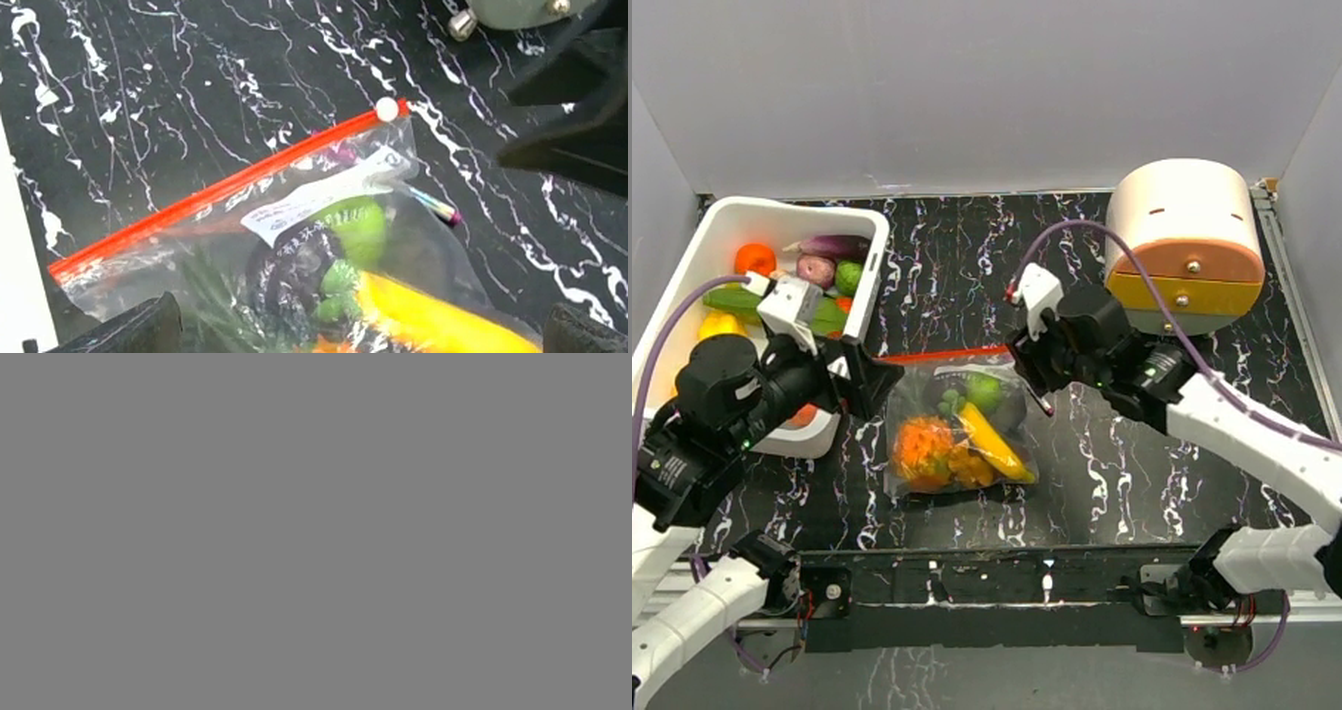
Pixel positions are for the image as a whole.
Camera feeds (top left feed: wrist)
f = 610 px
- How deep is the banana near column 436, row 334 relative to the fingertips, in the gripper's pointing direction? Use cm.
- About 10.8 cm
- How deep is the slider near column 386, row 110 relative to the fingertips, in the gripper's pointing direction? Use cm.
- About 30.4 cm
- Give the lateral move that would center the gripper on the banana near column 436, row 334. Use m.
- 0.043 m to the right
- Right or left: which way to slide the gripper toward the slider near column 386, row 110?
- Right
